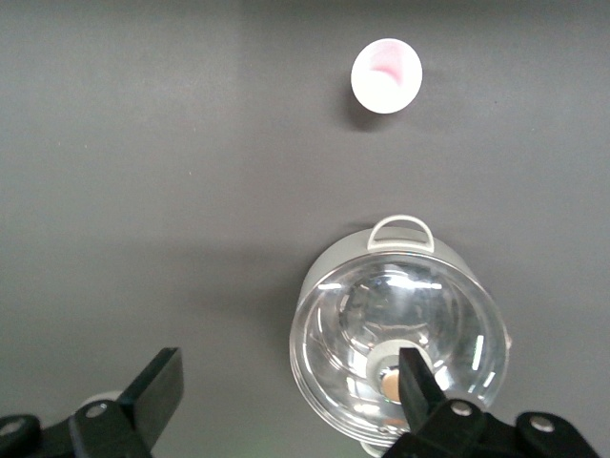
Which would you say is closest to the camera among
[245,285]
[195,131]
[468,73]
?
[468,73]

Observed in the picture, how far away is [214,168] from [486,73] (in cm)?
38.2

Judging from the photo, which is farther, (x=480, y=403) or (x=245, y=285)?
(x=245, y=285)

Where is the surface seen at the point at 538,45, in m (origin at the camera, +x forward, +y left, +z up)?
(0.451, -0.285, 0.229)

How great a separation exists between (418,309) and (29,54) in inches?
26.08

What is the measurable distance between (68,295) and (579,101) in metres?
0.80

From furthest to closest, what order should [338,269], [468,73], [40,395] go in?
[40,395], [468,73], [338,269]

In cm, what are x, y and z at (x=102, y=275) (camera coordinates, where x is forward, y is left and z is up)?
(58.6, 32.8, -7.2)

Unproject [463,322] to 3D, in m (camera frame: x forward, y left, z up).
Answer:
(0.481, -0.205, -0.121)

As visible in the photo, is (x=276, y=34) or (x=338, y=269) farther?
(x=276, y=34)

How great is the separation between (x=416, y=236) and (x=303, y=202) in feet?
0.55

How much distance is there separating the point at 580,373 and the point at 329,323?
37.7 cm

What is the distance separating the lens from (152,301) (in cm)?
58.6

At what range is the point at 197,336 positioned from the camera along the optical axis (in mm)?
591

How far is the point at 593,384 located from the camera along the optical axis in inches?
21.03

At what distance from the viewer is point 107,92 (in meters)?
0.52

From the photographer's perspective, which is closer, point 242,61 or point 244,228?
point 242,61

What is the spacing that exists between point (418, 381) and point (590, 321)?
1.772ft

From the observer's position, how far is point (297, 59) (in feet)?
1.59

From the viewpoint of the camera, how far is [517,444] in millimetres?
96

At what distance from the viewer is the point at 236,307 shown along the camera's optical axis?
1.878 ft

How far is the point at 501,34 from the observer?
45.3 cm

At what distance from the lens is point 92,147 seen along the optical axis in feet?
1.78
